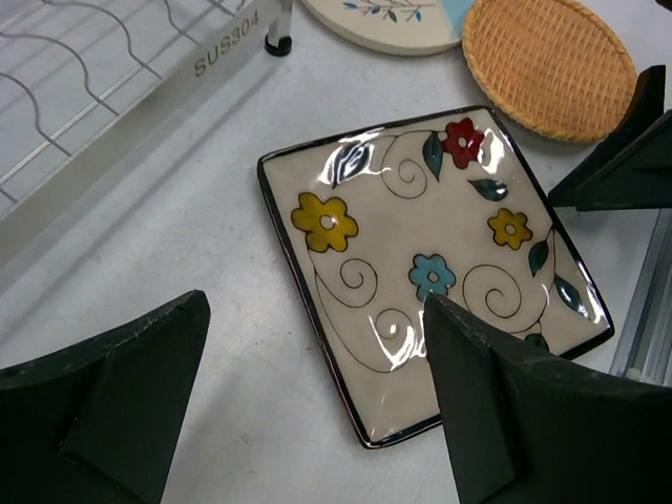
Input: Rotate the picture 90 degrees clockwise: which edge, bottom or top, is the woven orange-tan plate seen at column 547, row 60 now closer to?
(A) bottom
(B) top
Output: (A) bottom
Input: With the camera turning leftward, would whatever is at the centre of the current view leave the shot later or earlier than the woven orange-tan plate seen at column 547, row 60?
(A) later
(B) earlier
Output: (A) later
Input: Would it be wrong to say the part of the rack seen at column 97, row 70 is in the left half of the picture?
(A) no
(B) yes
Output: (A) no
